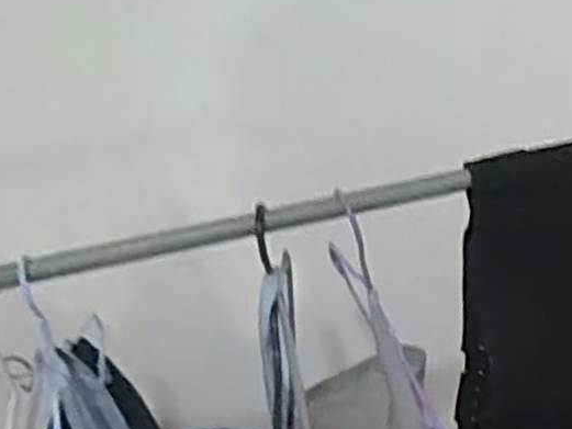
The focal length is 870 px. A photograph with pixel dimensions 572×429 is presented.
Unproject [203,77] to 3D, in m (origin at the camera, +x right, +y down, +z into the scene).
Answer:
(-0.100, -0.174, 1.179)

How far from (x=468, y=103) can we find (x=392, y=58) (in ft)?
0.430

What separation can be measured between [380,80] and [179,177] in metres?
0.319

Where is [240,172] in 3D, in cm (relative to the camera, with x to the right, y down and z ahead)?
(-5.6, -5.5, 121.3)

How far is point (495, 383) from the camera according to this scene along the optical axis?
34.30 inches

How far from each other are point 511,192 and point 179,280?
0.524 m

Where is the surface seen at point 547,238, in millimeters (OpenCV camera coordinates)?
(254, 22, 829)

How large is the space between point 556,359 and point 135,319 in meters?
0.542

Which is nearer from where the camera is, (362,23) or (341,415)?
(341,415)

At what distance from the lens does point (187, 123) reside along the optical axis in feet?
3.847

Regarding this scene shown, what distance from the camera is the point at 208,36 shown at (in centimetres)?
116.3

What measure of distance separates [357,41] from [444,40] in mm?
129

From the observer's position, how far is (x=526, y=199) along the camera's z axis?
32.02 inches

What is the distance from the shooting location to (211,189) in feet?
3.898

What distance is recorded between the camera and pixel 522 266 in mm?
836

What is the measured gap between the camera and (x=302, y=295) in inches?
45.89

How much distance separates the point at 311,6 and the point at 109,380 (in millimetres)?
549

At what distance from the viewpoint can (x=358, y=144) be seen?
4.169ft

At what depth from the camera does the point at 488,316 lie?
2.789 feet
